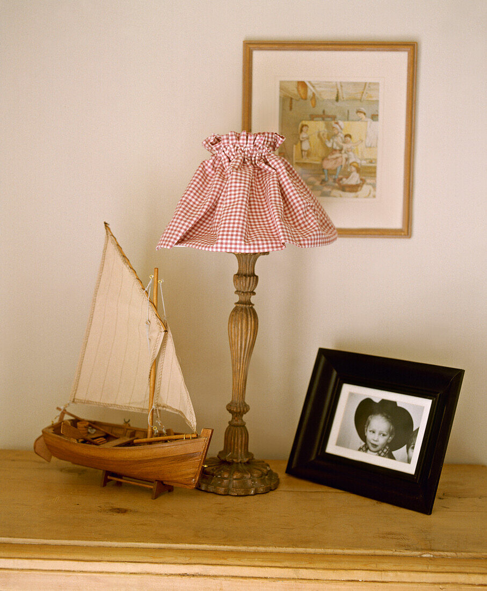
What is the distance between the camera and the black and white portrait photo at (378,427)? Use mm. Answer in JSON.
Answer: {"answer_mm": 1087}
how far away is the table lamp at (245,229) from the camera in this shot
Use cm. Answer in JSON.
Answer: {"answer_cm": 96.6}
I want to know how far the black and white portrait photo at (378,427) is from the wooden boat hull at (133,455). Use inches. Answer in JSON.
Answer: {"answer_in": 13.3}
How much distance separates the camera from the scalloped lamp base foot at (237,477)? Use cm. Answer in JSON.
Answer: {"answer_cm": 105.4}
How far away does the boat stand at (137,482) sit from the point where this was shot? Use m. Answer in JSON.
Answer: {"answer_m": 1.053}
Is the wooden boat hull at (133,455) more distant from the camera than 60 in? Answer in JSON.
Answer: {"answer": false}
